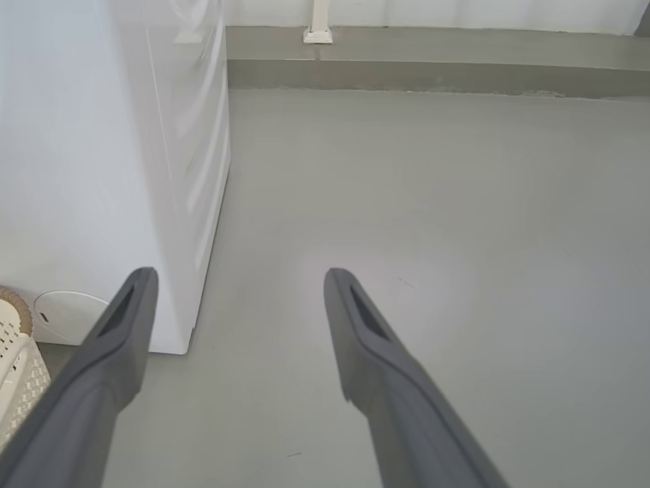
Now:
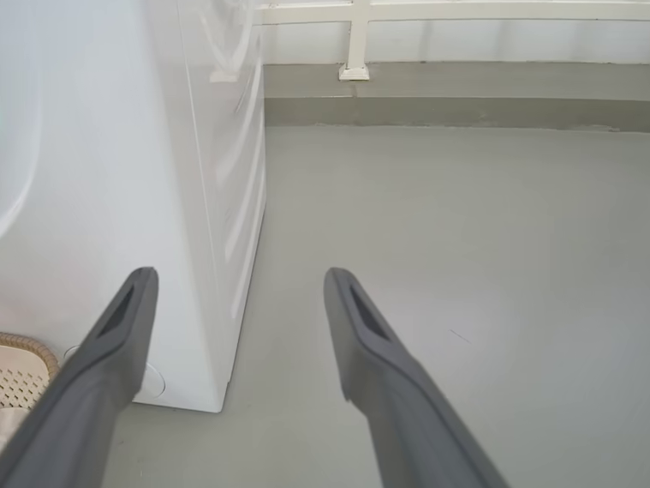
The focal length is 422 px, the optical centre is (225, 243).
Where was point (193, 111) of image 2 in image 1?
[151, 63]
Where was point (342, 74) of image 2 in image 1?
[307, 37]
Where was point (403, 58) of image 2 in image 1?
[366, 22]
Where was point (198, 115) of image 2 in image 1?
[156, 67]
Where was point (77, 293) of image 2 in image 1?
[44, 241]
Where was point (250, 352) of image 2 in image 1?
[213, 302]
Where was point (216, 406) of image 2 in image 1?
[181, 349]
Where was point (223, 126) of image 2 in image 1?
[183, 81]
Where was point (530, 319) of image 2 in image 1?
[469, 268]
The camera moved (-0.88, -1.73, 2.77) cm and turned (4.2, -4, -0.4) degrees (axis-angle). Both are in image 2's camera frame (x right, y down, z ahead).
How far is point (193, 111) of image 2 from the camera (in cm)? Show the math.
In image 1: (151, 63)
Lens distortion: small
Corrected for the turn = (151, 63) rotated by (-4.2, 4, 0.4) degrees = (184, 100)
Disparity in y = 100 - 111 = -11 px
Pixels from centre = 100 - 243 = -143 px
Depth = (focal length * move down - pixels from centre * move ahead) / disparity = (422 * (-1.73) - (-143) * 2.77) / (-11) = (-730.06 - (-396.11)) / (-11) = -333.95 / (-11) = 30.4 cm
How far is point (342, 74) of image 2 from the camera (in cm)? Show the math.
In image 1: (307, 37)
Lens distortion: small
Corrected for the turn = (307, 37) rotated by (-4.2, 4, 0.4) degrees = (336, 72)
Disparity in x = 336 - 342 = -6 px, too small to triangulate
Depth: about 105.3 cm
